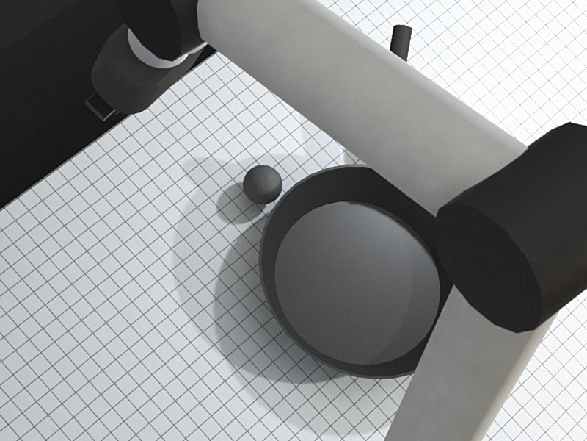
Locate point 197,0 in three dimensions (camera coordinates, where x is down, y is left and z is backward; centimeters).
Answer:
(-15.0, 6.5, -98.6)

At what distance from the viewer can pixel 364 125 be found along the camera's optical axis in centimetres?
89.9

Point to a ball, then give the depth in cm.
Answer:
[263,184], 153.2 cm

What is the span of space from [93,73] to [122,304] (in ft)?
1.25

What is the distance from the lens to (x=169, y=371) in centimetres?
147.5

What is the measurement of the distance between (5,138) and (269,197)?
54.2cm

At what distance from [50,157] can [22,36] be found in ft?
1.64

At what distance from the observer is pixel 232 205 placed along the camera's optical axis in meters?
1.56

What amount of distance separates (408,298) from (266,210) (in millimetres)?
181

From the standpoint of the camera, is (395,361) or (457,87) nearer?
(395,361)

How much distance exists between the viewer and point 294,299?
153.3cm

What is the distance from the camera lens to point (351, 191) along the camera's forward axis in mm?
1583

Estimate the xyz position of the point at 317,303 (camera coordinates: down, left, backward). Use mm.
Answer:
(89, -25, -1538)

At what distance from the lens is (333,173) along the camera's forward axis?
5.113 feet

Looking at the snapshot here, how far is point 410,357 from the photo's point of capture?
152.9 cm

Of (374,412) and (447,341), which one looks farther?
(374,412)

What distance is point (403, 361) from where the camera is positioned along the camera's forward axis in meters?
1.52

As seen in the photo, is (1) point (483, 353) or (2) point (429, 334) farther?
(2) point (429, 334)
